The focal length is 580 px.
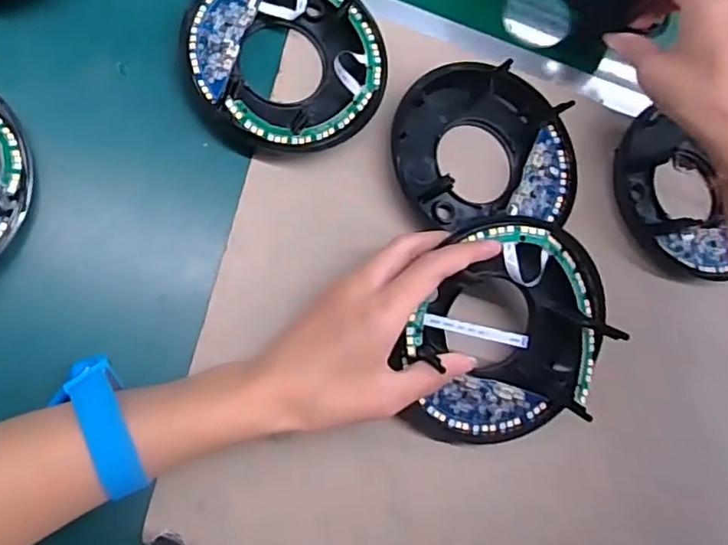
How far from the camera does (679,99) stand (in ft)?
1.219

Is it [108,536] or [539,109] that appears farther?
[539,109]

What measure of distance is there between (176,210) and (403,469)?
19.8 centimetres

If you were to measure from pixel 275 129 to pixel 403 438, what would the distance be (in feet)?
0.639

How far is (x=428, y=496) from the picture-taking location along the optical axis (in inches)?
14.21

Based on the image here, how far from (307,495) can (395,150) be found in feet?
0.696

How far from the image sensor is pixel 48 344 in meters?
0.292

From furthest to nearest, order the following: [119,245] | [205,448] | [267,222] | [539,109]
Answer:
[539,109]
[267,222]
[119,245]
[205,448]

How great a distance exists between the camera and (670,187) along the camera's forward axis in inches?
18.85

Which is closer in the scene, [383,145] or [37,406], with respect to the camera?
[37,406]

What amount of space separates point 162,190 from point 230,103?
0.067 metres

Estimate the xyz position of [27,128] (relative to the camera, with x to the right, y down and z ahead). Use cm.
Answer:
(-19.2, -8.1, 29.9)

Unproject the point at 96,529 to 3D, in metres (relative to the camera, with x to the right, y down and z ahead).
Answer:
(-0.133, 0.125, 0.284)

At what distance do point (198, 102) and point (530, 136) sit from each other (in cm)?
22.5

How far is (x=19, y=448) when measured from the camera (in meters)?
0.273

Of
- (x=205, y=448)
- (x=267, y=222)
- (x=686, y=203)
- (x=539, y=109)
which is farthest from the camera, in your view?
(x=686, y=203)

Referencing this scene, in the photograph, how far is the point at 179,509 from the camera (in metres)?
0.306

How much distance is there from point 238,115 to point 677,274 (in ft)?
1.069

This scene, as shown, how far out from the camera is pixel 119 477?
0.255 m

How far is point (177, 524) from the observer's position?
0.304 metres

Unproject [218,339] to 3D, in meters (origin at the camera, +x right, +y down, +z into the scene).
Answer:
(-0.083, 0.037, 0.326)

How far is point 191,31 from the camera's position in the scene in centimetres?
33.0
